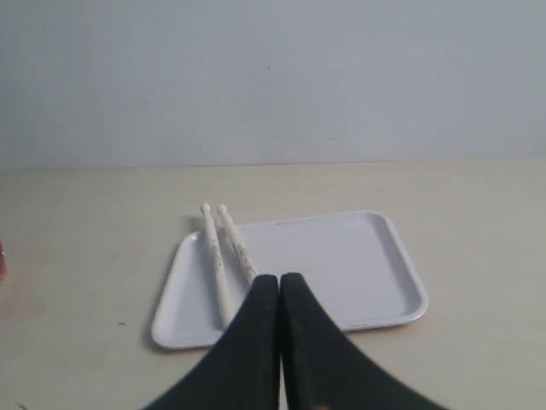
Find the distance between the tray at (341, 256) and the camera. -> About 46.4cm
Nearer to camera: the drumsticks at (217, 254), or the spot at (490, 155)? -> The drumsticks at (217, 254)
Of the two, the spot at (425, 379) and the spot at (262, 374), which one is farther back? -> The spot at (425, 379)
